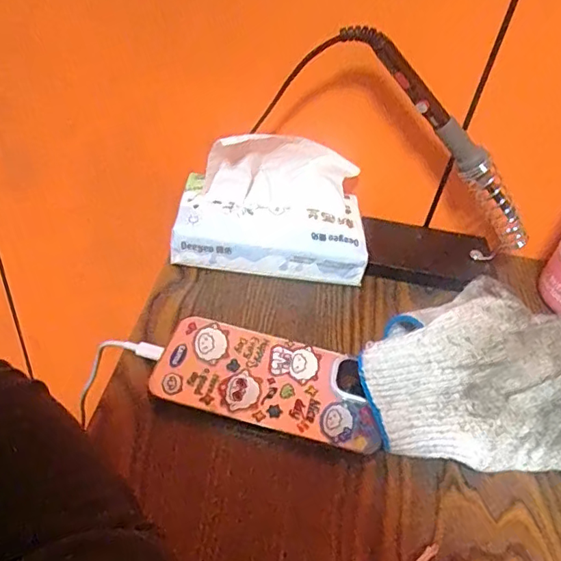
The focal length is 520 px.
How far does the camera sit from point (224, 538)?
0.266 m

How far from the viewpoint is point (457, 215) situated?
0.457m

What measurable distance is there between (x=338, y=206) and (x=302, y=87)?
9.3 cm

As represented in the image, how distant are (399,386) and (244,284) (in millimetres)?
149

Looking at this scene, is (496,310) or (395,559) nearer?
(395,559)

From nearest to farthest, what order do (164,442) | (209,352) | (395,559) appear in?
(395,559), (164,442), (209,352)

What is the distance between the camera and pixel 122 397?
0.316 m

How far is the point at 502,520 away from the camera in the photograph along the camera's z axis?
29.2cm

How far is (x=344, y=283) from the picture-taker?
1.346 ft

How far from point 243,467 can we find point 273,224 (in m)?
0.180

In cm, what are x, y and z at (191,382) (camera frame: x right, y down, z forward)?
(-5.5, 6.3, 32.1)

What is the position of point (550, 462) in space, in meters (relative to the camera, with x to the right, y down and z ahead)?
(0.160, 0.108, 0.310)

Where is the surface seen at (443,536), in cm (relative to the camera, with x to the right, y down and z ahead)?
(8.8, 13.7, 28.0)

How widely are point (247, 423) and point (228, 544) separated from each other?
6.6 cm

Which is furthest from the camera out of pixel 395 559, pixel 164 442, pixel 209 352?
pixel 209 352

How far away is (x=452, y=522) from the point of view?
28.7cm

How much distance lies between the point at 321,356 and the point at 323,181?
144 mm

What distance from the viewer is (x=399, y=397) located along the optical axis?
0.990 ft

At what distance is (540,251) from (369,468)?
0.922 feet

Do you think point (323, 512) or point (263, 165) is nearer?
point (323, 512)

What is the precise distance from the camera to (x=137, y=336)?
1.137ft

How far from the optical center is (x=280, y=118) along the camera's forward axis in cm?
40.8

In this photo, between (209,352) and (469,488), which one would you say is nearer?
(469,488)
